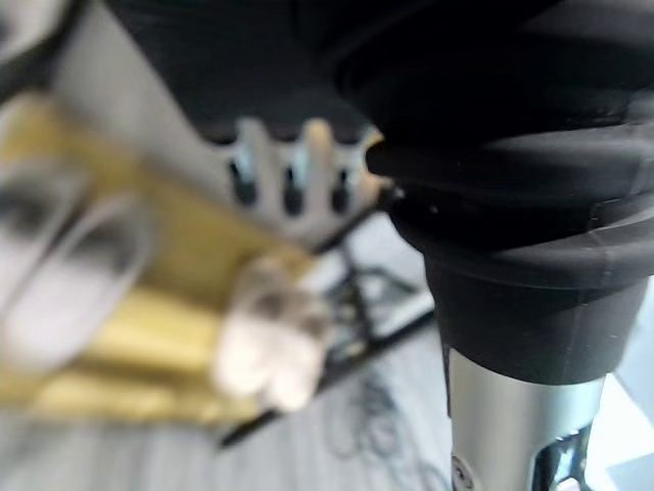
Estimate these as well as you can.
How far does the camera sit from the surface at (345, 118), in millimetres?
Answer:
98 mm.
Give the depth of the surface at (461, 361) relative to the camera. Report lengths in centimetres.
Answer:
Maybe 11 cm.
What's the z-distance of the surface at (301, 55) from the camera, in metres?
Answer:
The camera is 0.07 m from the surface at (301, 55).
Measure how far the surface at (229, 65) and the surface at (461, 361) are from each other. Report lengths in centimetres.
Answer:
approx 11 cm
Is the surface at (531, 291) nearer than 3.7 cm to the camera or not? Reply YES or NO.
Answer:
NO
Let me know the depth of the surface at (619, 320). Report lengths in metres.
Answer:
I'd say 0.08 m.
